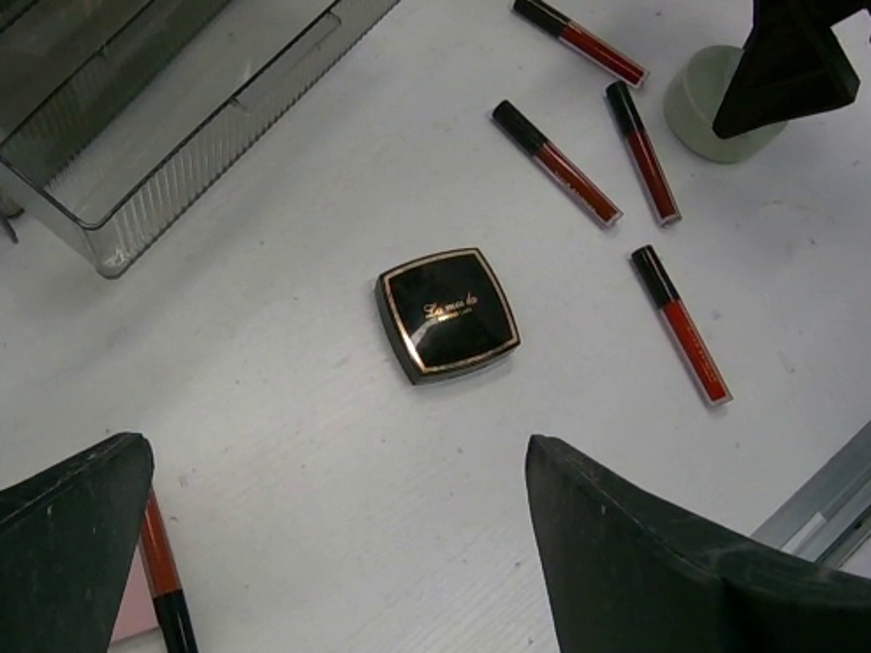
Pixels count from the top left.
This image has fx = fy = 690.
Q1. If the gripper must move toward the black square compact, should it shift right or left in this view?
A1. right

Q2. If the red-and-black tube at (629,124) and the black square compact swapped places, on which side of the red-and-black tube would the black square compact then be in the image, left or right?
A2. right

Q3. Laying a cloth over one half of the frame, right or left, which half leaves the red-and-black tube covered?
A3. right

